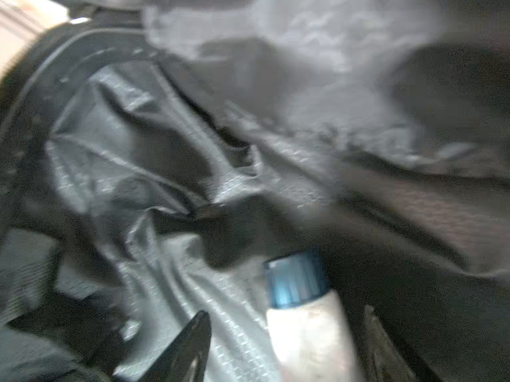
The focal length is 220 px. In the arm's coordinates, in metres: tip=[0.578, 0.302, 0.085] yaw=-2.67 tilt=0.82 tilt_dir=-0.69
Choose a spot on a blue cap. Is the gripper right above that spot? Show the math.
Blue cap: pixel (295, 272)
Going straight down, the gripper lands at: (280, 322)
Offset right in the picture ≈ 0.007 m
Offset up in the picture ≈ 0.019 m
Picture right, in the arm's axes = (cos(yaw), sin(yaw)) = (cos(-2.67), sin(-2.67)) = (-0.891, -0.454)
Picture up, in the arm's axes = (-sin(yaw), cos(yaw)) = (0.454, -0.891)
Move = offset right × picture right + offset up × picture up = 0.007 × (-0.891, -0.454) + 0.019 × (0.454, -0.891) = (0.002, -0.020) m
New position = tip + move = (0.578, 0.302) + (0.002, -0.020) = (0.580, 0.282) m
Distance to move = √(0.002² + (-0.020)²) = 0.02010 m
Lined up (within 0.02 m)? 0.02010 ≥ 0.02, so no
